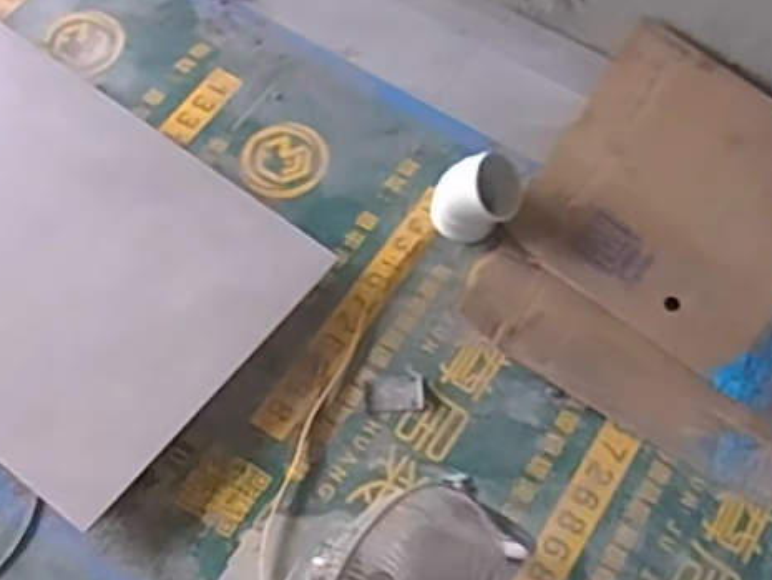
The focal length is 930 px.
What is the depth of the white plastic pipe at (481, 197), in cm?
162.6
